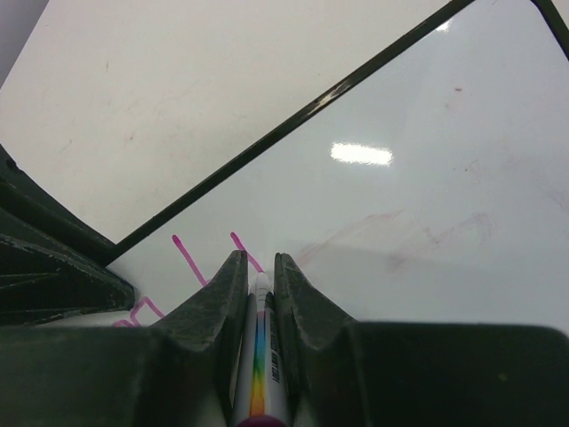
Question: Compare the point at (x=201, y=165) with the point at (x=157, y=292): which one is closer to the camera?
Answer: The point at (x=157, y=292).

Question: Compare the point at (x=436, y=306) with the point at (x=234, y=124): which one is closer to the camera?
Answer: The point at (x=436, y=306).

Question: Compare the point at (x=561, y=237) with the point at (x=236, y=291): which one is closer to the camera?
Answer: The point at (x=236, y=291).

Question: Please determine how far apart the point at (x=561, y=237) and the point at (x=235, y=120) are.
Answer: My estimate is 31.7 cm.

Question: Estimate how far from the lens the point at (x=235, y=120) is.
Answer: Roughly 41.8 cm.

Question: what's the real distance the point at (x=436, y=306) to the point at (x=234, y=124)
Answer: My estimate is 29.5 cm.

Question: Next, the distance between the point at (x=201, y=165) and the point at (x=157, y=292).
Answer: Approximately 23.6 cm.

